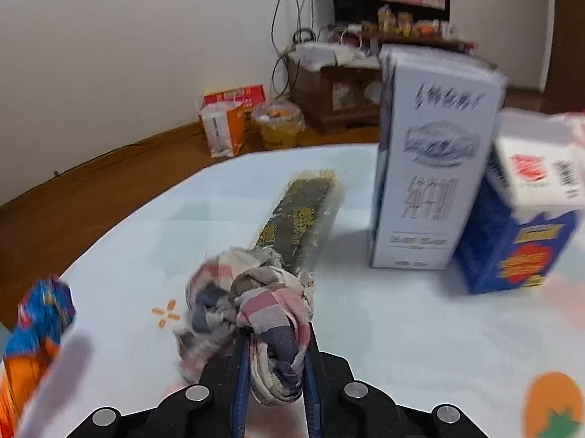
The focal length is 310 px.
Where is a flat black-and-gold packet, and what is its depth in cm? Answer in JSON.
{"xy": [300, 225], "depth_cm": 20.7}
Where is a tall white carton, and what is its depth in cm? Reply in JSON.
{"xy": [434, 171], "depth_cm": 13.7}
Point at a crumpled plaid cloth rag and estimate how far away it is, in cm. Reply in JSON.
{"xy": [255, 310], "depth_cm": 10.9}
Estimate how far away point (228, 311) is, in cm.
12.6
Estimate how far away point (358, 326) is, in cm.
17.1
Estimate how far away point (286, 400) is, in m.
0.102
